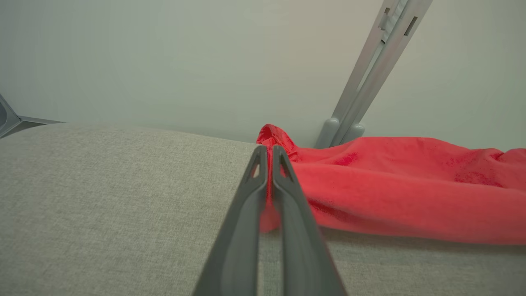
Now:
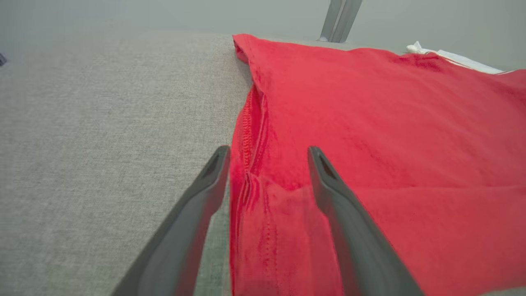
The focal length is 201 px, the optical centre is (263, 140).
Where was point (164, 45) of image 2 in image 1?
[133, 184]
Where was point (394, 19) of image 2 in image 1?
[412, 116]
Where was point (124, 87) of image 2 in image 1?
[52, 278]
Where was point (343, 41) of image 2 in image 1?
[356, 130]
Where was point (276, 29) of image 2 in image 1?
[285, 112]
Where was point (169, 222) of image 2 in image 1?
on the gripper
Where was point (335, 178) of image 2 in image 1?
on the gripper
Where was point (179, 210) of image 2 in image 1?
on the gripper
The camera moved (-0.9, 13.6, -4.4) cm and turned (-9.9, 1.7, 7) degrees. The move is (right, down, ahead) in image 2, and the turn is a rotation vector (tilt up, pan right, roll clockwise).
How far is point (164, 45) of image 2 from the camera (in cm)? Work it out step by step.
Match in image 1: (133, 184)
Lens distortion: small
With the camera's turn undone = (133, 184) rotated by (9.9, -1.7, -7) degrees = (133, 165)
Parallax in y = 165 - 45 = 120 px
Pixels from centre = 165 - 140 = 25 px
Depth = (focal length * move down - pixels from centre * move ahead) / parallax = (201 * 13.6 - 25 * (-4.4)) / 120 = (2733.6 - (-110)) / 120 = 2843.6 / 120 = 23.7 cm
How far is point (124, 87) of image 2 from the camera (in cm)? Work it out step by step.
Match in image 1: (52, 278)
Lens distortion: too large to triangulate
Depth: about 18.0 cm
